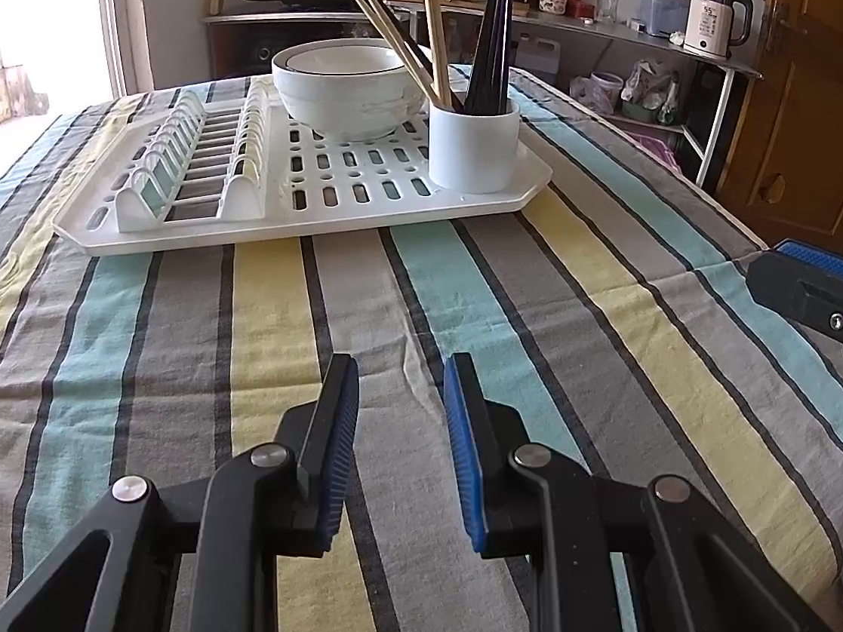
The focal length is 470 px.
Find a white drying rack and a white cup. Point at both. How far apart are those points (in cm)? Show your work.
White drying rack: at (194, 173), depth ≈ 36.8 cm
White cup: at (471, 150), depth ≈ 31.9 cm
Gap in the image plane ≈ 22.8 cm
Depth gap = 36.8 - 31.9 = 4.9 cm
Total distance = √(gap in the image plane² + depth gap²) = √(22.8² + 4.9²) = 23.3 cm
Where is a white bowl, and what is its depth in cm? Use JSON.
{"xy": [345, 88], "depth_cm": 35.8}
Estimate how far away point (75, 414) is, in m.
0.176
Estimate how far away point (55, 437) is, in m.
0.163
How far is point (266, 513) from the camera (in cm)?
6.7
